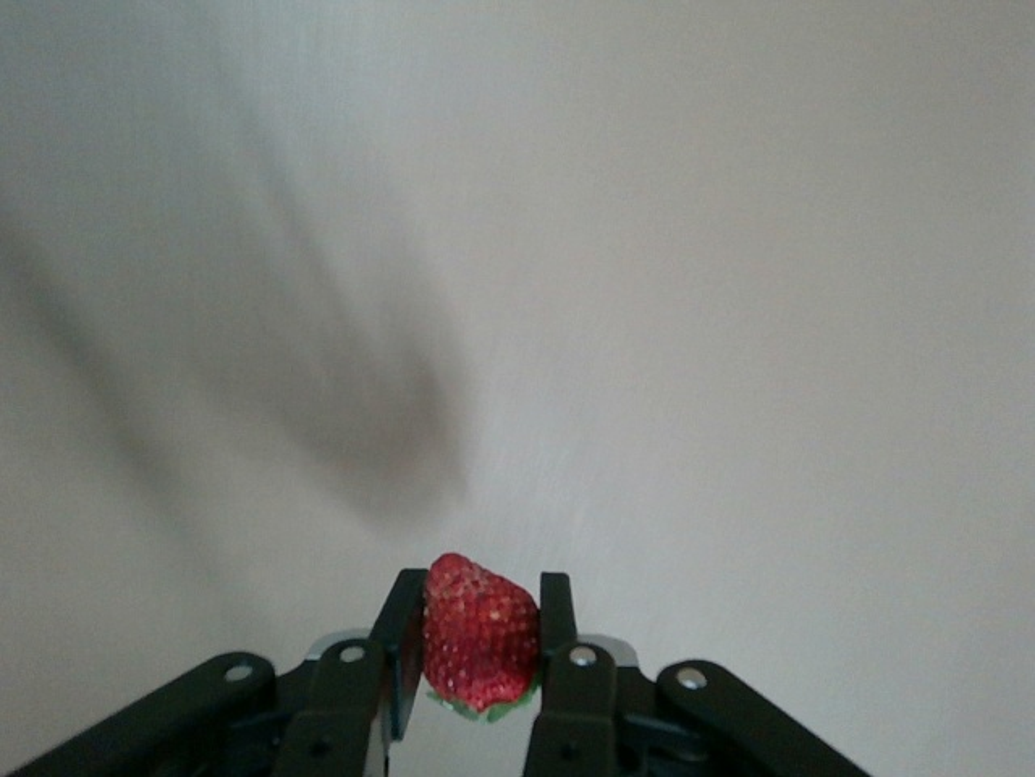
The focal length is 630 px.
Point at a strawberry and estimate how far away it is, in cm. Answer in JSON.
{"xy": [479, 615], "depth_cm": 12.9}
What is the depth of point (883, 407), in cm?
24.7
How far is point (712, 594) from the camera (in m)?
0.242
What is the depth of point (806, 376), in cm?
23.6
